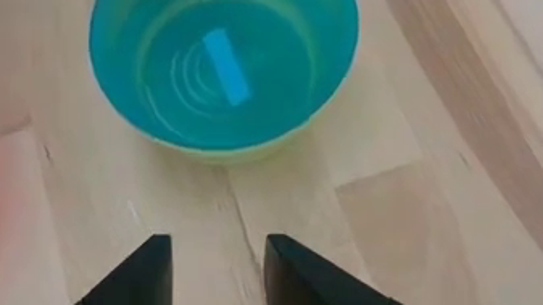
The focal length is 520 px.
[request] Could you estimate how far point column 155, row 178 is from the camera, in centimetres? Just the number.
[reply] 26.0
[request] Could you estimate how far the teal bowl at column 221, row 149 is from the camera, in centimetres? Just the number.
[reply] 21.9
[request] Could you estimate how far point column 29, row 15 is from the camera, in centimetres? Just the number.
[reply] 29.2
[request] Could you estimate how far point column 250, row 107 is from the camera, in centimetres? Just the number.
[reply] 26.6
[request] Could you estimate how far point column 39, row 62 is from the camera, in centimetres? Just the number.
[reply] 28.2
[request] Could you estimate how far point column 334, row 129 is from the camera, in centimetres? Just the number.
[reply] 27.2
